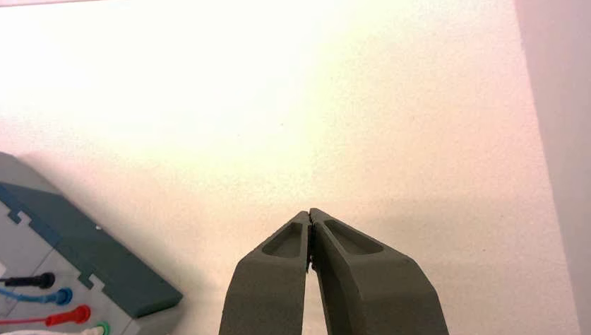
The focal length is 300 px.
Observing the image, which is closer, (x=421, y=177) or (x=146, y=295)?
(x=146, y=295)

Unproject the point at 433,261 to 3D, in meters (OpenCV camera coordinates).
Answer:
(0.135, 0.093, 0.295)

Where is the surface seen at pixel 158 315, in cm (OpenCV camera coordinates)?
(-12.1, 13.1, 26.4)

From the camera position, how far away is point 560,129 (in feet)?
1.04

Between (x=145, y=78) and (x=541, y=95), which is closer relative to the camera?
(x=541, y=95)

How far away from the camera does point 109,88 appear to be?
0.41 m

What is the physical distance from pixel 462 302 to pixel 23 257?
1.304 feet

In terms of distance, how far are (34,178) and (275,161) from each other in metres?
0.29

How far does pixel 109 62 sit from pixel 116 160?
0.15m

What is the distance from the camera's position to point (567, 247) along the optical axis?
28.5cm

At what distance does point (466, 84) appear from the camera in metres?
0.35

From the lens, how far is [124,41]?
0.43 m

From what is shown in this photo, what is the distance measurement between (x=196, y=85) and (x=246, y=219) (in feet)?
0.63

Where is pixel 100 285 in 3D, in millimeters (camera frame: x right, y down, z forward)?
(-160, 97, 244)

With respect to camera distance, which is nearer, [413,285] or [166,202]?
[413,285]

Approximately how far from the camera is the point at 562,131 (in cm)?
31.7

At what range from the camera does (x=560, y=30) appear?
1.154 ft

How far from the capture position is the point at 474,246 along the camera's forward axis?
0.967 ft

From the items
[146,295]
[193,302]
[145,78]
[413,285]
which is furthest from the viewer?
[145,78]

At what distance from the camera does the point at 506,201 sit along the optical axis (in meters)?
0.30

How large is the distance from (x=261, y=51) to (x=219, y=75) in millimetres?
63

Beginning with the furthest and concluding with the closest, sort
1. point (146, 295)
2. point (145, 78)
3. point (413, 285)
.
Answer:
point (145, 78) > point (146, 295) > point (413, 285)

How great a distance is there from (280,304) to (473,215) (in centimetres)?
29.7
